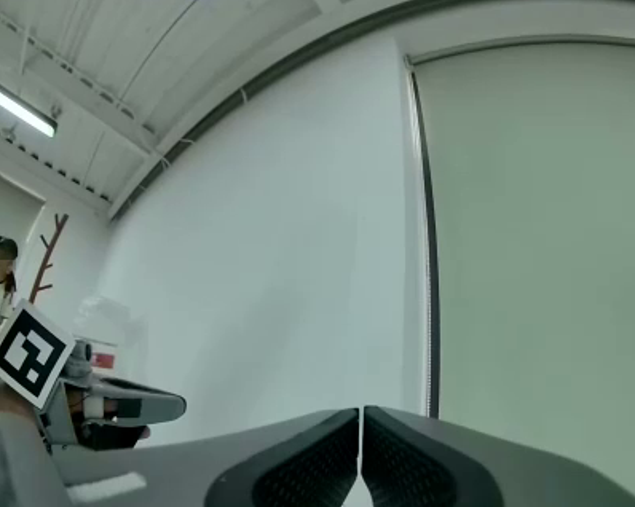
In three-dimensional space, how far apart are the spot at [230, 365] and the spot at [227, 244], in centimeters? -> 37.2 cm.
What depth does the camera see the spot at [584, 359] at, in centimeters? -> 20.7 cm.
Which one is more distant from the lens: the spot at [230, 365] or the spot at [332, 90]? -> The spot at [332, 90].
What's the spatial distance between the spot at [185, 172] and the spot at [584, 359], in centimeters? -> 201.3 cm.
